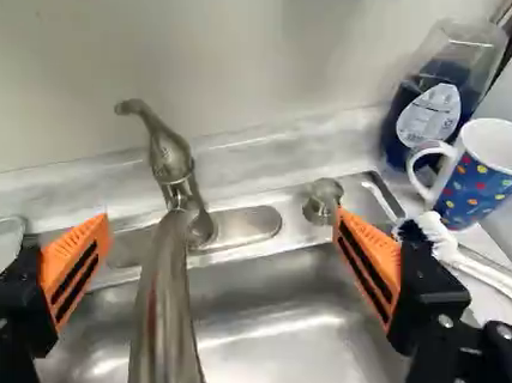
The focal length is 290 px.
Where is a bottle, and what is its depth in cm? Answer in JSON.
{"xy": [457, 58], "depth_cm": 31.1}
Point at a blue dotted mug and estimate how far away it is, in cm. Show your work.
Pixel: (494, 158)
Endpoints: (459, 136), (505, 200)
Span in pixels = √((505 − 459)² + (200 − 136)²) = 79 px
Real span ≈ 9.0 cm
Depth = focal length × real span / span in pixels = 290 × 9.0 / 79 = 33.0 cm
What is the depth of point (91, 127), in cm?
39.1
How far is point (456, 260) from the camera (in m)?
0.35
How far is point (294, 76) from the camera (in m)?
0.39
